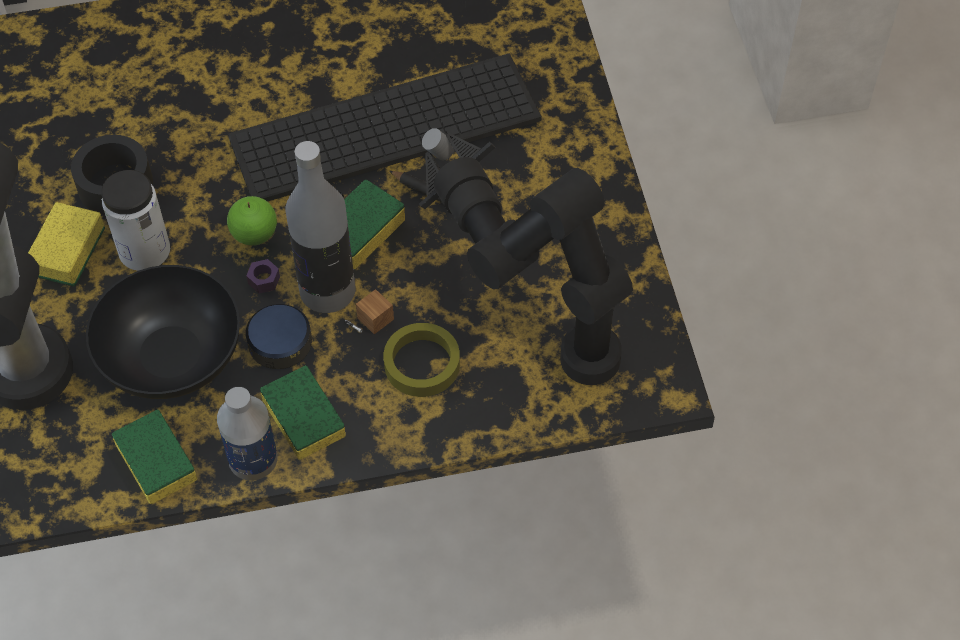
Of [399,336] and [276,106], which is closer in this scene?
[399,336]

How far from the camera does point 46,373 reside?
2167 mm

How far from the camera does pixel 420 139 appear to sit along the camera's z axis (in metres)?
2.400

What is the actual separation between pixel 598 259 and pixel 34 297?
788 millimetres

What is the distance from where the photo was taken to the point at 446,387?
7.181 ft

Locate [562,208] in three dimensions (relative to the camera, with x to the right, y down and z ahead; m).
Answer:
(0.097, -0.130, 1.962)

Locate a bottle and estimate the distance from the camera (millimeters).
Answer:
(319, 236), 2109 millimeters

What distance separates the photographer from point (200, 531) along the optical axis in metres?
2.804

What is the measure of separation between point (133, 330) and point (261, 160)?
0.319 metres

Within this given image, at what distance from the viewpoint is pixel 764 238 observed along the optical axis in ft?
10.246

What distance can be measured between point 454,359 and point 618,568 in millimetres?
727

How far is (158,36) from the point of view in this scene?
8.295 ft

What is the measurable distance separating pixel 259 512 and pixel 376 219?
737 mm

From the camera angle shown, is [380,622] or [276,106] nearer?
[276,106]

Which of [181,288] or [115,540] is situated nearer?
[181,288]

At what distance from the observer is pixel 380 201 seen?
7.585 ft

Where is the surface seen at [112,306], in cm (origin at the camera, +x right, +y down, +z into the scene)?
(-48.6, -1.8, 221.7)

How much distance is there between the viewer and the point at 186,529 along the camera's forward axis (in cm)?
280.6
